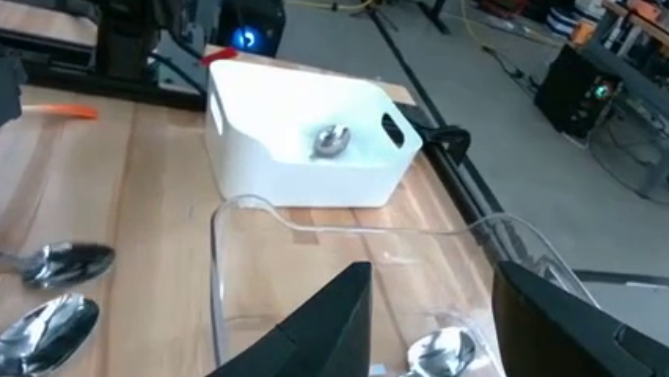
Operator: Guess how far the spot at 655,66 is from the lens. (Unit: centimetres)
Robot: I'd estimate 330.0 centimetres.
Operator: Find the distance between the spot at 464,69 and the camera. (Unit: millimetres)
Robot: 3838 millimetres.
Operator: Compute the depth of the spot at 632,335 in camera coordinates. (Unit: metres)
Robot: Close to 0.068 metres.
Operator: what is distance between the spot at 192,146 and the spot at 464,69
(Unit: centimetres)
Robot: My estimate is 359.5 centimetres.
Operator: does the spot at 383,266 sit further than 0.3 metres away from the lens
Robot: yes
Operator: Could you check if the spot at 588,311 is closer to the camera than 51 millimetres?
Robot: no
